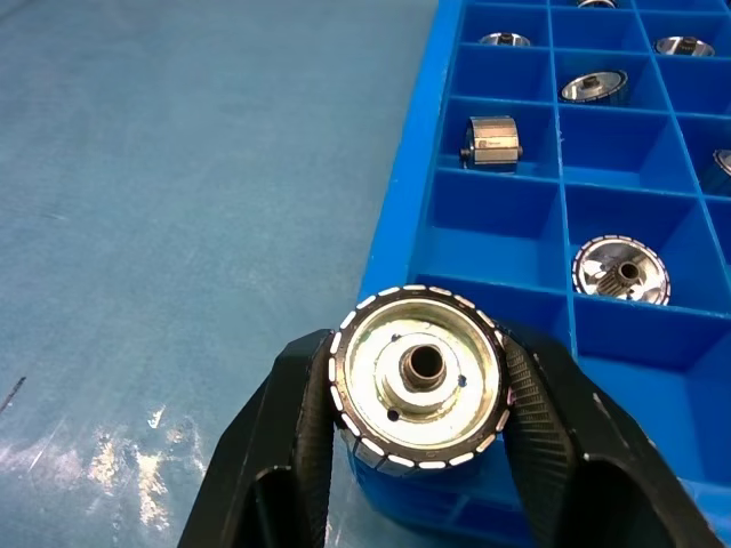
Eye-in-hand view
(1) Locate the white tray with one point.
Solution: There isn't a white tray in this view.
(2) Taking the blue tray at (520, 230) as the reference, how far behind it is point (327, 203) in depth? Round it.
Solution: 3 centimetres farther.
(3) Taking 60 centimetres as the threshold, is point (371, 190) beyond it from the camera? Write 1 for yes and 0 for no.
Solution: 0
(4) which one is more distant point (592, 280) or point (58, 236)
Solution: Point (58, 236).
